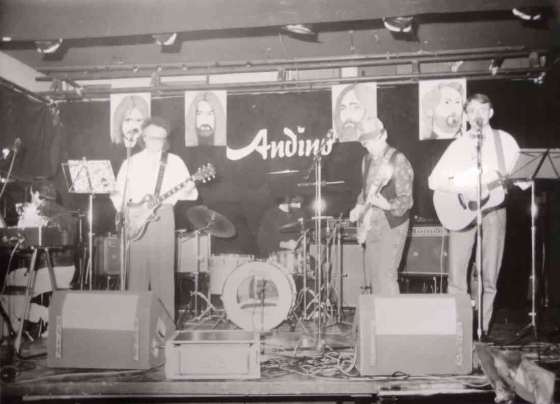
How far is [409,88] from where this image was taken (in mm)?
7242

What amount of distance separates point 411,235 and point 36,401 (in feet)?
16.3

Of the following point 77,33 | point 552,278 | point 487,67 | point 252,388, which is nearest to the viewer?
point 252,388

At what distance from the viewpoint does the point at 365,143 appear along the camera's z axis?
4531mm

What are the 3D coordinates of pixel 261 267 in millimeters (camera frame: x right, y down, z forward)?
(-212, 766, 5559)

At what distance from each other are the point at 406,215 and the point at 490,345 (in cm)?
134

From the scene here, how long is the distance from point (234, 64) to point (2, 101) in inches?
127

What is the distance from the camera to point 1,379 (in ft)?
12.4

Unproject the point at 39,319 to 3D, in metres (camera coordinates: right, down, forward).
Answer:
(-2.89, 1.41, 5.70)

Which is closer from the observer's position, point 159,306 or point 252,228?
point 159,306

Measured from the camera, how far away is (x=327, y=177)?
7594mm

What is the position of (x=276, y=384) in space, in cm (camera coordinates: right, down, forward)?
(-3, 138, 360)

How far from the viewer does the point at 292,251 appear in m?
6.14

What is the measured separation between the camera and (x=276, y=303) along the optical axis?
18.5ft

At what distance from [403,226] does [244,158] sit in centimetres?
387

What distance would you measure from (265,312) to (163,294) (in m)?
1.30

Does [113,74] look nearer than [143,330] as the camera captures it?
No

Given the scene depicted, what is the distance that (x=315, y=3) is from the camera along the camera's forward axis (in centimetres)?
494

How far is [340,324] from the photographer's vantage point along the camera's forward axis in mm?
6051

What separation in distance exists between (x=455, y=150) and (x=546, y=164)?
0.81 meters

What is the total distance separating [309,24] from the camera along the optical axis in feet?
18.6

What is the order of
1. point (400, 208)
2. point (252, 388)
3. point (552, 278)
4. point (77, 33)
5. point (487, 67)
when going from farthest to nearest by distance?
point (487, 67) > point (552, 278) > point (77, 33) > point (400, 208) > point (252, 388)

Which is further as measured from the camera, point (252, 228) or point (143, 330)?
point (252, 228)
